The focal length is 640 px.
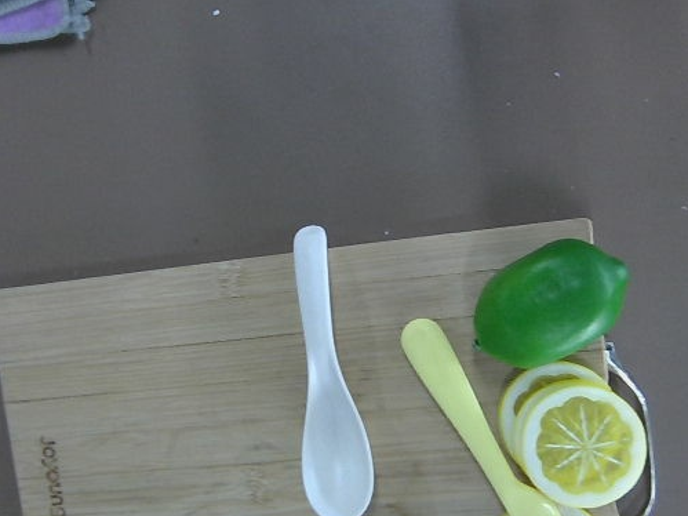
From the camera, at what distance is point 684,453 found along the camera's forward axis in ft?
1.03

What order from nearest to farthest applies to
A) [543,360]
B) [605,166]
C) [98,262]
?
[543,360] → [605,166] → [98,262]

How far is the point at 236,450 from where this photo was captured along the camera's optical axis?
1.110 feet

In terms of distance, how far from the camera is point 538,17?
320 mm

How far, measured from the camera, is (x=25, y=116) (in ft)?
1.23

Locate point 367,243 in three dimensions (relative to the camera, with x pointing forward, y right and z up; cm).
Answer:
(33.9, 1.3, 0.8)

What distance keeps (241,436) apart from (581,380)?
176mm

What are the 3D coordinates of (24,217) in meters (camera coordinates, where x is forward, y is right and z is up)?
(0.377, -0.184, 0.023)

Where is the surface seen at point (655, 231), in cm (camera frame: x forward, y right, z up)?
(31.3, 15.6, 1.4)

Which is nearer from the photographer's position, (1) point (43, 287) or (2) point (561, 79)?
(2) point (561, 79)

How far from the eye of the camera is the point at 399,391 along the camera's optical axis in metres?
0.32

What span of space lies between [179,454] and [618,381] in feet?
0.77

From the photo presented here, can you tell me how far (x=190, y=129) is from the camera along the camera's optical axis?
0.36 meters

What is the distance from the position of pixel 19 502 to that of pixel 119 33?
0.28 m

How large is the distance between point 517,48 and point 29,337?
30.3 cm

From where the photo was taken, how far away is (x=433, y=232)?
1.094 feet

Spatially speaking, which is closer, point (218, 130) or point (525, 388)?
point (525, 388)

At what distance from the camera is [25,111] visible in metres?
0.37

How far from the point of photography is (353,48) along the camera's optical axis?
338 mm

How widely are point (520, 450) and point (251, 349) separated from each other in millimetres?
145

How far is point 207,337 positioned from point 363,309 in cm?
8.5

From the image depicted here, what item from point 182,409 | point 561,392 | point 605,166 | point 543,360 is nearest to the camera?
point 543,360

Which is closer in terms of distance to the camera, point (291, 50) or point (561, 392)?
point (561, 392)
